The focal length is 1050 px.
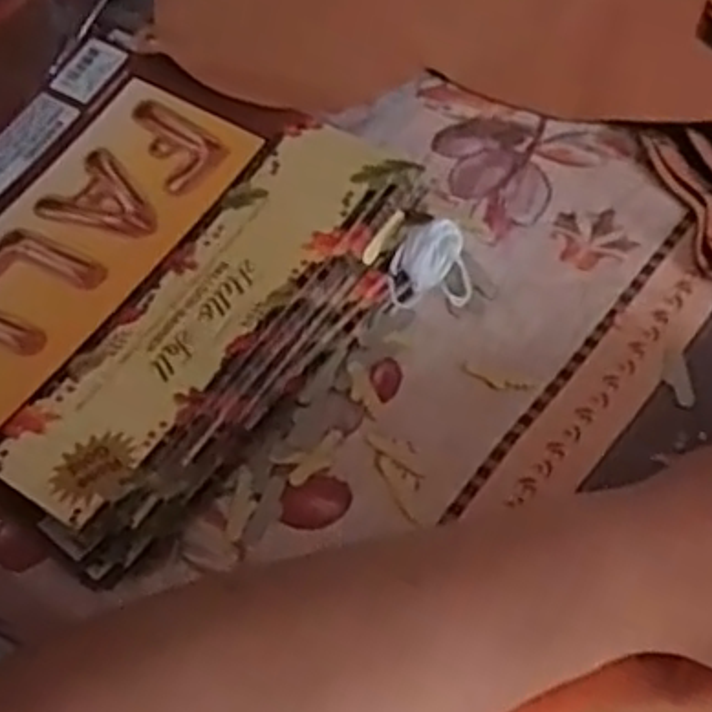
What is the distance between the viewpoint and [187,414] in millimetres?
379

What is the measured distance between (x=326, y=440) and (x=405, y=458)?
1.20 inches

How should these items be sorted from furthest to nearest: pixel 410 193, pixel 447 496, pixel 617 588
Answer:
pixel 410 193, pixel 447 496, pixel 617 588

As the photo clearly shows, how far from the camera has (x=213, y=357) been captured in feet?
1.282

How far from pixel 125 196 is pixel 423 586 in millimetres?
213

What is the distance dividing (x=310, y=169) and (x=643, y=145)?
0.513ft

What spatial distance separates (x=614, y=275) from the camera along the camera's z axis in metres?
0.444

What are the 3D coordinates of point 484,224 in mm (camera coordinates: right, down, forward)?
(55, -57, 459)

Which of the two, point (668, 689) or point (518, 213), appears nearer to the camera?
point (668, 689)

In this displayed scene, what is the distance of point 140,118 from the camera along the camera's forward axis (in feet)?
1.491

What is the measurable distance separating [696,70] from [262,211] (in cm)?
22.4

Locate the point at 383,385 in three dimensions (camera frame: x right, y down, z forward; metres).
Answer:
(0.011, 0.012, 0.414)

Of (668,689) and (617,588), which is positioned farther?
(668,689)

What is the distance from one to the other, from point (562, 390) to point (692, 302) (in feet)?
0.229

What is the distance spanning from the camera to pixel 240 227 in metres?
0.424

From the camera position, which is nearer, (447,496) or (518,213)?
(447,496)

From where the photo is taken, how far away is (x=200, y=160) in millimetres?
441

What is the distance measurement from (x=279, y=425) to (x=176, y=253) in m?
0.081

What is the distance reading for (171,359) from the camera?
0.390 meters

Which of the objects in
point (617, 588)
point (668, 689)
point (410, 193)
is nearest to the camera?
point (617, 588)

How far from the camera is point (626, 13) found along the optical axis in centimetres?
52.5

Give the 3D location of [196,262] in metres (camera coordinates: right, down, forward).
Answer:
(-0.063, -0.037, 0.414)

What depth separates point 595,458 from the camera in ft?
1.303
